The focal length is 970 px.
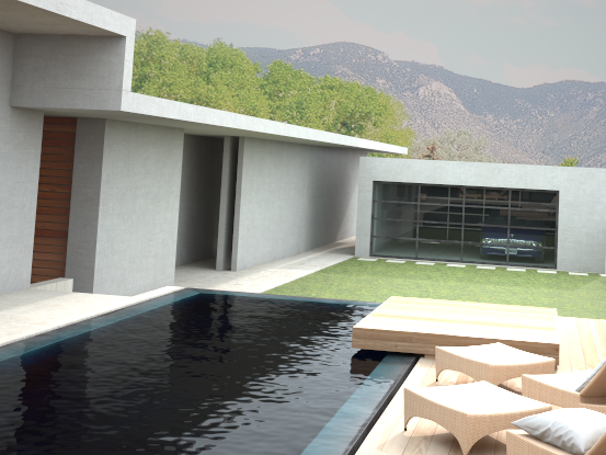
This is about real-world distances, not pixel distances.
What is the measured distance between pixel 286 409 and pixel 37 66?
6586mm

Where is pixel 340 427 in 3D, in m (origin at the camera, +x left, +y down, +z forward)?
(-0.27, 1.38, 7.09)

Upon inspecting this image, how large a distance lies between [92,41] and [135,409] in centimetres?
604

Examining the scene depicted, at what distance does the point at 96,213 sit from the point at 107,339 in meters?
5.39

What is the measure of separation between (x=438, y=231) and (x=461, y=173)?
1737 millimetres

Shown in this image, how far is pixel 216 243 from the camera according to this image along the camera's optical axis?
25.1 m

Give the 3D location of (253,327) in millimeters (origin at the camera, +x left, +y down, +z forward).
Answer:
(535, 1079, 11060)

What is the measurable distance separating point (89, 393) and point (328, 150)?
22739mm

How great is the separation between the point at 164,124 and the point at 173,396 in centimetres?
912

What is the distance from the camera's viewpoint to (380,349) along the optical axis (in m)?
9.74

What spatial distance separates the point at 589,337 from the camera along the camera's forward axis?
1127 cm

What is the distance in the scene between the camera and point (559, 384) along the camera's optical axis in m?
7.40

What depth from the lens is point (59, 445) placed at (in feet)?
21.1

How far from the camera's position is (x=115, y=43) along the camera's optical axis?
39.2 feet

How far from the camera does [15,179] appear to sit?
12.7m

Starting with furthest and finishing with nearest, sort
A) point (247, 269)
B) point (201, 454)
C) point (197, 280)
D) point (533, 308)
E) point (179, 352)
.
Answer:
point (247, 269) → point (197, 280) → point (533, 308) → point (179, 352) → point (201, 454)

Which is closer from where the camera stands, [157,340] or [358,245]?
[157,340]

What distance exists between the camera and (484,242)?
26629 millimetres

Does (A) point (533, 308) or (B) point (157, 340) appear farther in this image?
(A) point (533, 308)

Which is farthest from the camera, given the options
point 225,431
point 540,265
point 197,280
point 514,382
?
point 540,265

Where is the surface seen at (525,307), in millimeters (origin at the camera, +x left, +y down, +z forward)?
(-2661, 949, 11711)

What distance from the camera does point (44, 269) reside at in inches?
614
